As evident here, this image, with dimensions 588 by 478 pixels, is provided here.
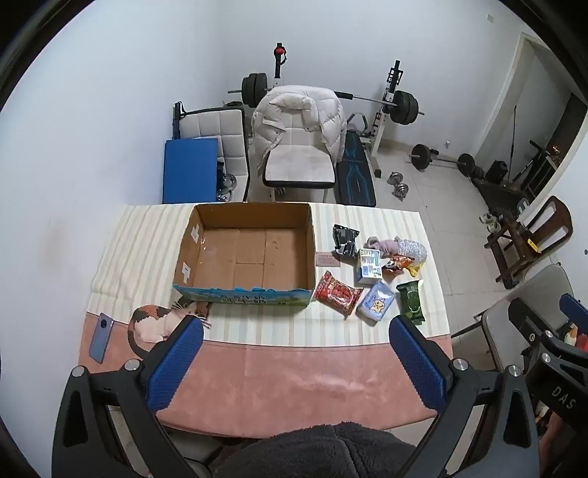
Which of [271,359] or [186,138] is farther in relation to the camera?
[186,138]

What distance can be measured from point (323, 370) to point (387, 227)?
0.492m

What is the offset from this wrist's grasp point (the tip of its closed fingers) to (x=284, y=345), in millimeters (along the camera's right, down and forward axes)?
(-27, 197, 378)

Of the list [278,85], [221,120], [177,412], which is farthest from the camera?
[278,85]

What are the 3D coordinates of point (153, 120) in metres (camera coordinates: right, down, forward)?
(-0.659, -0.594, 0.758)

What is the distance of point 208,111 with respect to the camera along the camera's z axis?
0.952 metres

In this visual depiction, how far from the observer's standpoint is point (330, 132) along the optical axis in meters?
1.272

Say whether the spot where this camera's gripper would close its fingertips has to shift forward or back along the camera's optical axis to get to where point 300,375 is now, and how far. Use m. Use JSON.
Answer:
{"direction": "forward", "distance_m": 0.341}

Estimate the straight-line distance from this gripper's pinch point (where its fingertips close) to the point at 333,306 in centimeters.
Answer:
46.1

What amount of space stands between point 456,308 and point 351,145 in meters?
1.607

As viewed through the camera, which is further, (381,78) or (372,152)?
(372,152)

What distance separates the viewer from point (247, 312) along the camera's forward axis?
0.547m

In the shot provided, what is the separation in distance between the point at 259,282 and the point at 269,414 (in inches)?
13.34

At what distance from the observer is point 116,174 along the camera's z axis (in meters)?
0.616

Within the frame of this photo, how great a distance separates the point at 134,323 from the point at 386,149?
2.629 metres

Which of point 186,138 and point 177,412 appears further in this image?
point 186,138

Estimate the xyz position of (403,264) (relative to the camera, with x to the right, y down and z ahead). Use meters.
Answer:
(0.312, 0.042, 0.600)

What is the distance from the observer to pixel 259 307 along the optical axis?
0.557 meters

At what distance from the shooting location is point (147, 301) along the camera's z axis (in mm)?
536

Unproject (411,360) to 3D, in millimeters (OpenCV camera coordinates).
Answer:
(55, 53, 88)

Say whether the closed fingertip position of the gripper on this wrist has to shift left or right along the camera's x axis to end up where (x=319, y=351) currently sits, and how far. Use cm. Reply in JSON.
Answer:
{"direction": "right", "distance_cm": 5.7}

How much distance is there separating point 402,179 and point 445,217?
54.9 centimetres

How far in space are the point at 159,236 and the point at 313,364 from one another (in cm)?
61.4

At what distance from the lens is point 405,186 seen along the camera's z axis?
173.4cm

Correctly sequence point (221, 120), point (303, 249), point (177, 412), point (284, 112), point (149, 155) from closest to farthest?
1. point (177, 412)
2. point (303, 249)
3. point (149, 155)
4. point (221, 120)
5. point (284, 112)

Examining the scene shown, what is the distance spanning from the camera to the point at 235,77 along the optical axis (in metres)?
1.549

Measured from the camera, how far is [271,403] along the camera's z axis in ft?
1.416
